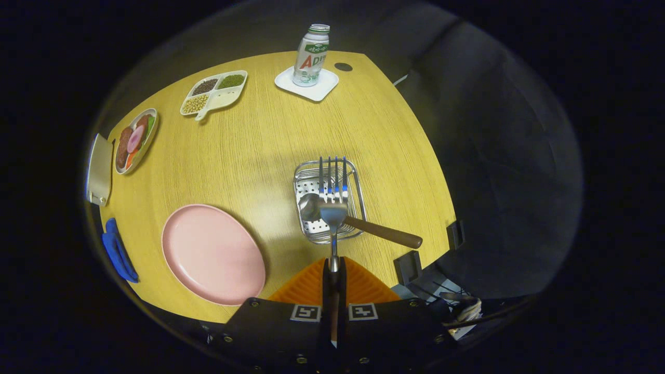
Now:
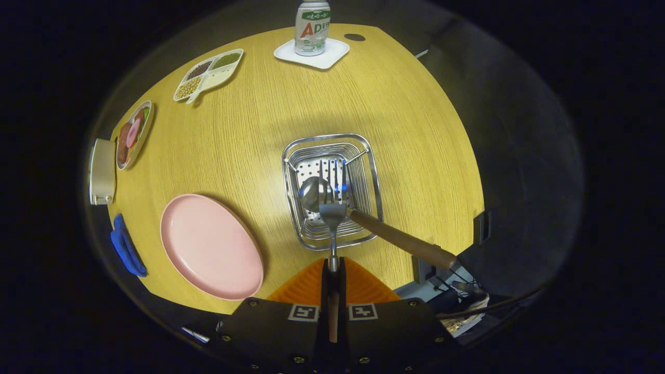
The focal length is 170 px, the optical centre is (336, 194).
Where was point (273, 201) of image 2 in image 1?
[274, 214]
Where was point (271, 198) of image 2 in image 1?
[273, 211]
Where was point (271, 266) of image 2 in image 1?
[271, 272]
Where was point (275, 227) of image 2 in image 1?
[275, 237]
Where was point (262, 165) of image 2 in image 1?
[265, 184]
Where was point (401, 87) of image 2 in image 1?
[380, 118]
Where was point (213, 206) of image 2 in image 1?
[219, 216]
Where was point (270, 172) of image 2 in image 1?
[273, 191]
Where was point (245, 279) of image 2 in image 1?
[246, 285]
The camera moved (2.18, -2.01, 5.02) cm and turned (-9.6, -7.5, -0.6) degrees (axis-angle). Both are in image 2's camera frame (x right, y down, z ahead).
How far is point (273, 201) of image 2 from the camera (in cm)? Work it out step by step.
Match in image 1: (274, 214)
Lens distortion: small
Without the rotation = (274, 214) rotated by (9.6, 7.5, 0.6) degrees = (298, 185)
Parallax in x = 298 − 273 = 25 px
Pixels from centre = 298 − 336 = -38 px
Depth = (focal length × move right − pixels from centre × move ahead) ÷ parallax = (170 × 2.18 − (-38) × 5.02) ÷ 25 = (370.6 − (-190.76)) ÷ 25 = 561.36 ÷ 25 = 22.5 cm
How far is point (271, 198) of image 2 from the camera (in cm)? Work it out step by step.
Match in image 1: (273, 211)
Lens distortion: small
Without the rotation = (273, 211) rotated by (9.6, 7.5, 0.6) degrees = (297, 182)
Parallax in x = 297 − 271 = 26 px
Pixels from centre = 297 − 336 = -39 px
Depth = (focal length × move right − pixels from centre × move ahead) ÷ parallax = (170 × 2.18 − (-39) × 5.02) ÷ 26 = (370.6 − (-195.78)) ÷ 26 = 566.38 ÷ 26 = 21.8 cm
